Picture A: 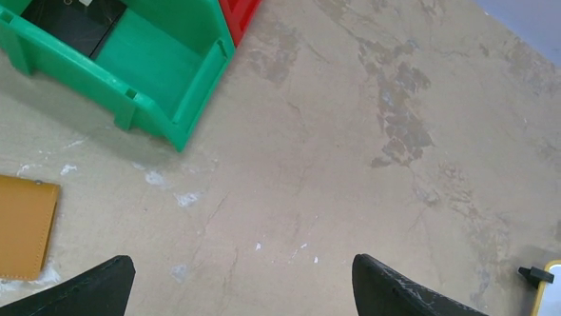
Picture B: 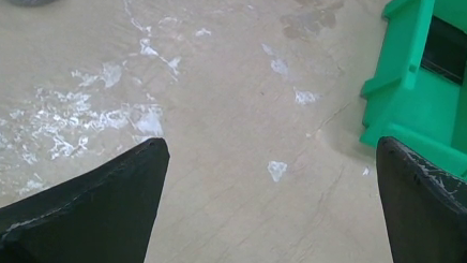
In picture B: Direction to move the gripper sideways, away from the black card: left.
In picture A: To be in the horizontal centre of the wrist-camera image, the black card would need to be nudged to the right.
